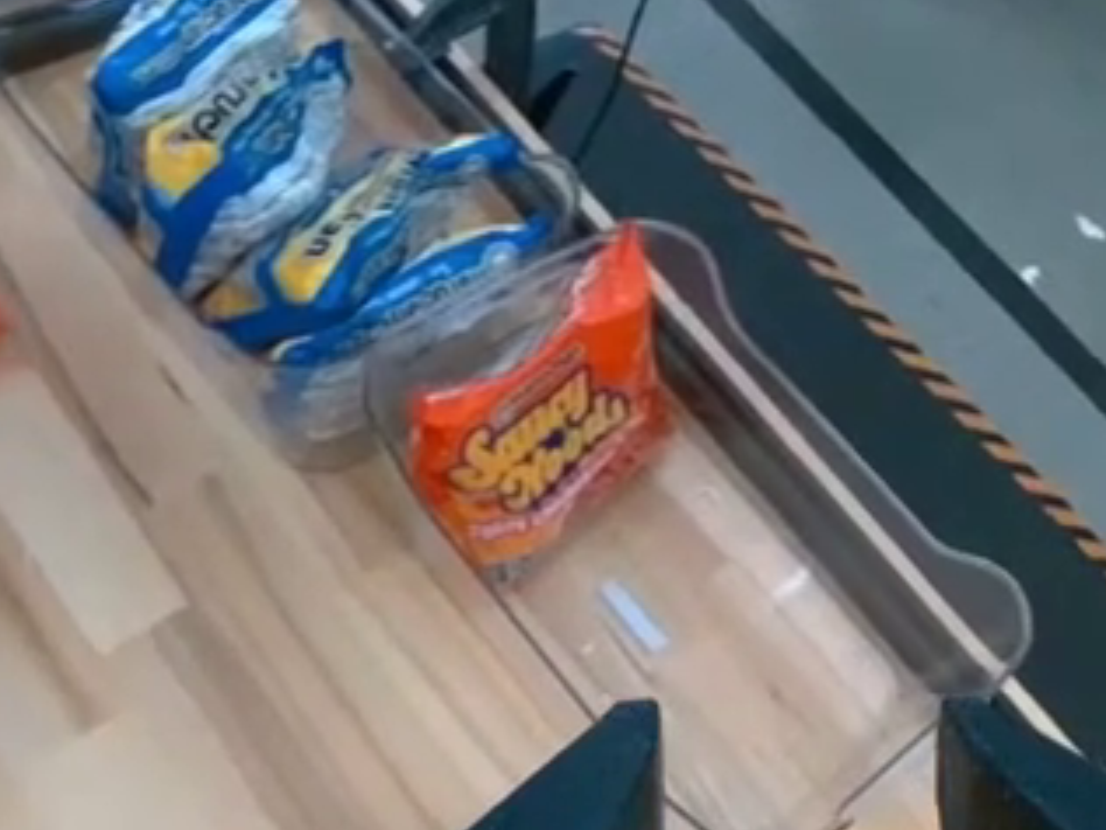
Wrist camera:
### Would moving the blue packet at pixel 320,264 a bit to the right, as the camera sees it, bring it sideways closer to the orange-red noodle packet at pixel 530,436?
Yes.

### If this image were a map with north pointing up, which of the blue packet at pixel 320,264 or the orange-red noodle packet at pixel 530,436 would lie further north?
The blue packet.

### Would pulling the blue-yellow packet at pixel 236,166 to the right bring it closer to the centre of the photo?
Yes.

